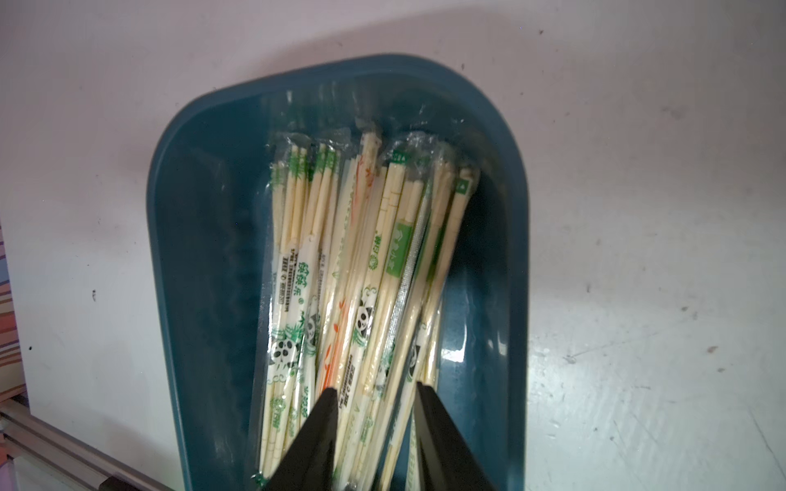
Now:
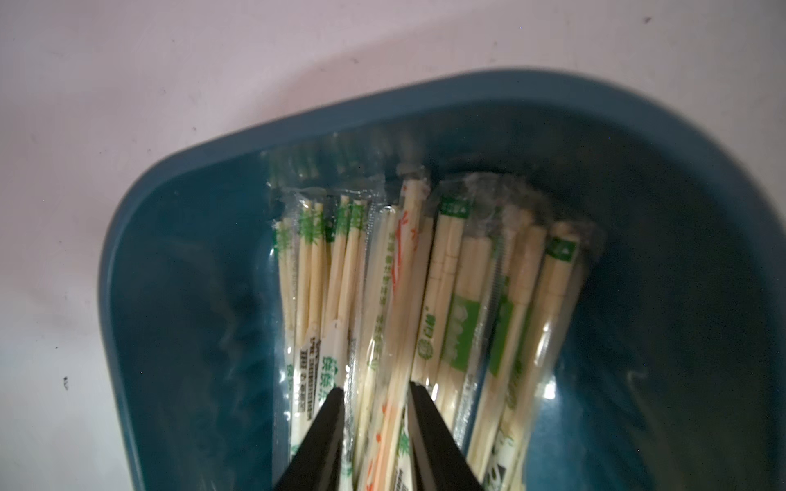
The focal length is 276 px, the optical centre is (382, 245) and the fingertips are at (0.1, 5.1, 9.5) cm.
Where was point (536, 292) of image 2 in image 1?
[447, 219]
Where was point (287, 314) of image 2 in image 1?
[276, 233]
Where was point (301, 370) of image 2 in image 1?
[283, 272]
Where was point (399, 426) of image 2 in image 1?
[352, 321]
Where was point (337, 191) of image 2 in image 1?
[317, 140]
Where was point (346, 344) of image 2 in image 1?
[317, 256]
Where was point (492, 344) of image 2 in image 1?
[418, 259]
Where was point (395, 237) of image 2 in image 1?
[356, 177]
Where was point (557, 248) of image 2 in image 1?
[458, 185]
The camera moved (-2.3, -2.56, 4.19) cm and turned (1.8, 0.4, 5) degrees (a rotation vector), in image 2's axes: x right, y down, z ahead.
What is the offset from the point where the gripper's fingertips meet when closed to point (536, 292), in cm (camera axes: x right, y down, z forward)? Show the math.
Match in image 1: (447, 219)
Lens distortion: small
Without the rotation = (447, 219) rotated by (-1.8, -0.4, -5) degrees = (443, 222)
Disparity in x = 443 - 536 = -93 px
Pixels from centre = 443 - 382 = 61 px
Depth = (focal length · move right - pixels from centre · move ahead) / disparity = (276 · (-2.3) - 61 · 4.19) / (-93) = (-634.8 - 255.59) / (-93) = -890.39 / (-93) = 9.6 cm
Right of the camera = (x - centre x) · depth / focal length = (536 - 382) · 9.6 / 276 = 5.4 cm
Down from the camera = (y - centre y) · depth / focal length = (292 - 245) · 9.6 / 276 = 1.6 cm
From the fingertips = (right, down, depth) - fingertips = (5.4, 1.6, 9.6) - (0.1, 5.1, 9.5) = (5.3, -3.5, 0.1) cm
If I closed now, would that point be between the fingertips? no
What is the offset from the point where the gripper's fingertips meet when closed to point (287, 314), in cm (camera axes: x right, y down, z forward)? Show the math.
Match in image 1: (276, 233)
Lens distortion: small, but non-square pixels can throw off triangulation
Depth ≈ 13.5 cm
Right of the camera ≈ -4.7 cm
Down from the camera ≈ 3.1 cm
From the fingertips = (right, down, depth) - fingertips = (-4.7, 3.1, 13.5) - (0.1, 5.1, 9.5) = (-4.8, -2.0, 4.0) cm
If I closed now, would that point be between the fingertips? no
